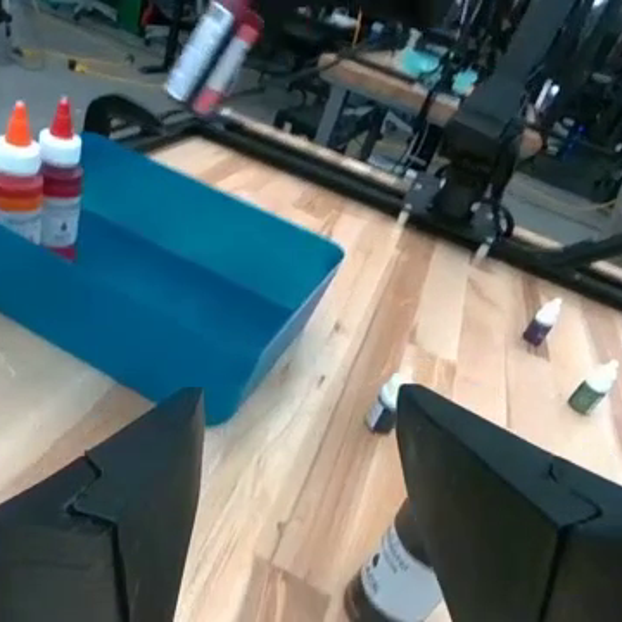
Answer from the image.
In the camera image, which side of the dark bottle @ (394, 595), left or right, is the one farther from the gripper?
Right.
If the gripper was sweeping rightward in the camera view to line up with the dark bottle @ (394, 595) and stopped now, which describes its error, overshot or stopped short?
Stopped short.
